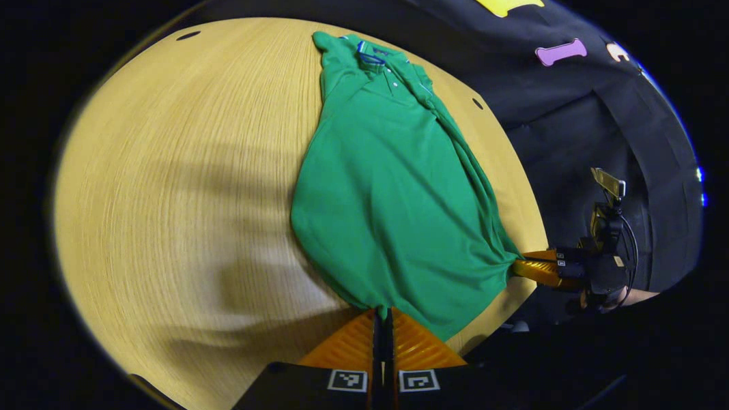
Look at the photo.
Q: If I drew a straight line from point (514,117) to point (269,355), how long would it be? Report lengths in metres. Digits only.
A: 1.164
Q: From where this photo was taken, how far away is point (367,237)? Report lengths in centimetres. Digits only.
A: 17.4
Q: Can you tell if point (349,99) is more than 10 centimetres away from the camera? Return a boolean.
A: true
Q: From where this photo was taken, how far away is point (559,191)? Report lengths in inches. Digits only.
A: 29.1
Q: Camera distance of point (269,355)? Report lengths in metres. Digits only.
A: 0.102
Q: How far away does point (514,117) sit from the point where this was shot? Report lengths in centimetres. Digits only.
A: 76.7
